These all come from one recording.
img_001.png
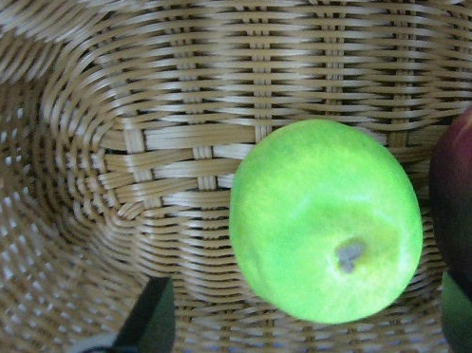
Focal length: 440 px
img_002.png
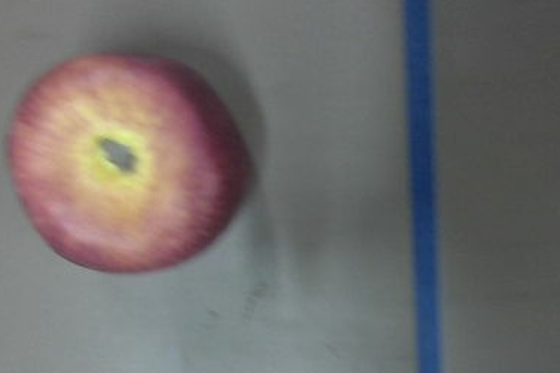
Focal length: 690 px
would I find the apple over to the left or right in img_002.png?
left
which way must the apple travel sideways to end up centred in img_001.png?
left
